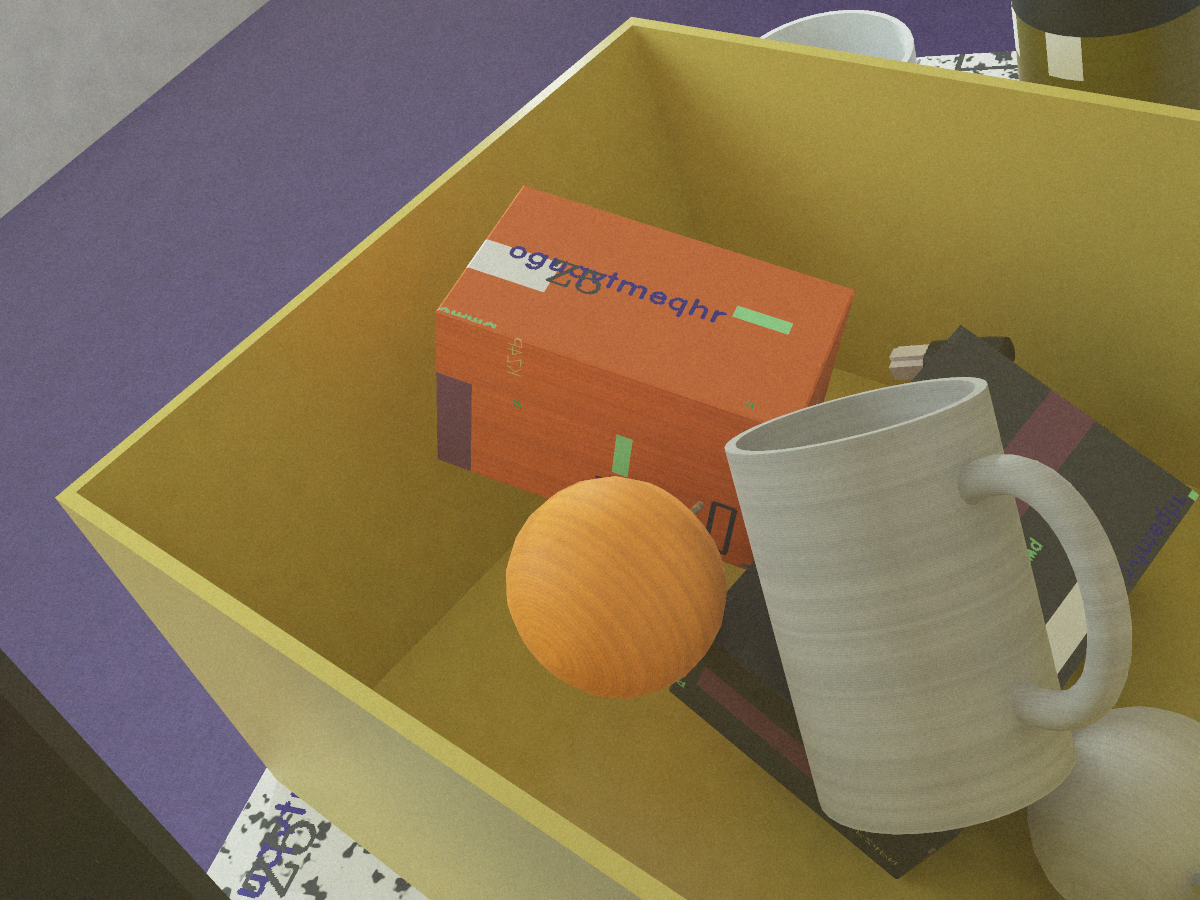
**Question:** What's the range from the camera to point 329,257 in cm? Number only.
**Answer:** 244.7

**Question:** What's the range from the camera to the mug located at 923,604 in cm? Number only.
**Answer:** 35.8

**Question:** What's the range from the camera to the box located at 624,356 in cm? Number only.
**Answer:** 45.6

**Question:** What's the range from the camera to point 7,413 in cm? Number only.
**Answer:** 238.9

**Question:** What's the range from the camera to point 897,858 in cm? Number only.
**Answer:** 46.4

**Question:** What's the range from the camera to point 424,617 in cm? Number only.
**Answer:** 61.3

**Question:** Pick the nearer of point 736,607 and point 481,800.
**Answer:** point 481,800

